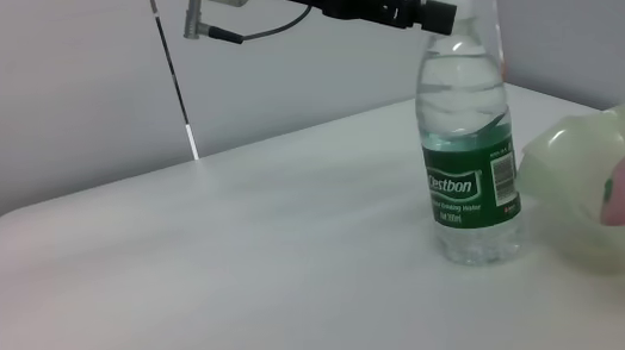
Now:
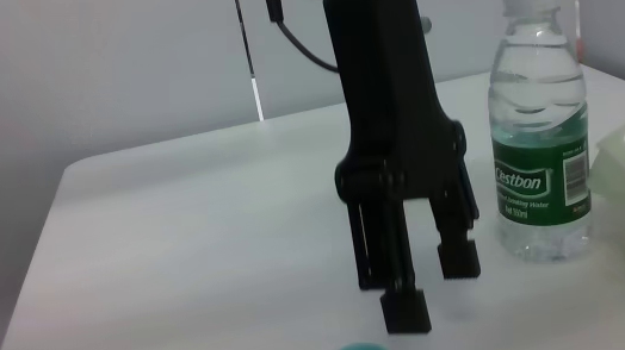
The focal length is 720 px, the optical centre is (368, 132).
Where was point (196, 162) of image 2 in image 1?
[129, 203]
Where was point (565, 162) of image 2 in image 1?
[493, 163]
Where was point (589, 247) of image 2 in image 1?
[524, 248]
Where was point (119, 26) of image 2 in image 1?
[43, 72]
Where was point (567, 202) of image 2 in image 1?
[498, 203]
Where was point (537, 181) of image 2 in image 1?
[468, 184]
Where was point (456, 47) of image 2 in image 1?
[385, 73]
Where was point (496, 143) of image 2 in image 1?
[427, 151]
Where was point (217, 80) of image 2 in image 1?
[148, 120]
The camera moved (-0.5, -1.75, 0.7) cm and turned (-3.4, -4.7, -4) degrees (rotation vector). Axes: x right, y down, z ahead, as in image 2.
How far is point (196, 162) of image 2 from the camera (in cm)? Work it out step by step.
Match in image 1: (129, 203)
Lens distortion: small
With the camera's turn undone = (129, 203) rotated by (3.4, 4.7, 4) degrees = (191, 145)
Disparity in y = 145 - 162 = -17 px
Pixels from centre = 145 - 132 = 13 px
Depth = (focal length * move down - pixels from centre * move ahead) / disparity = (720 * (-1.75) - 13 * 0.7) / (-17) = (-1260 - 9.1) / (-17) = -1269.1 / (-17) = 74.7 cm
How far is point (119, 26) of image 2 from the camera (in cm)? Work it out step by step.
Match in image 1: (43, 72)
Lens distortion: small
With the camera's turn undone = (43, 72) rotated by (3.4, 4.7, 4) degrees = (116, 11)
Disparity in y = 11 - 26 = -15 px
Pixels from centre = 11 - 132 = -121 px
Depth = (focal length * move down - pixels from centre * move ahead) / disparity = (720 * (-1.75) - (-121) * 0.7) / (-15) = (-1260 - (-84.7)) / (-15) = -1175.3 / (-15) = 78.4 cm
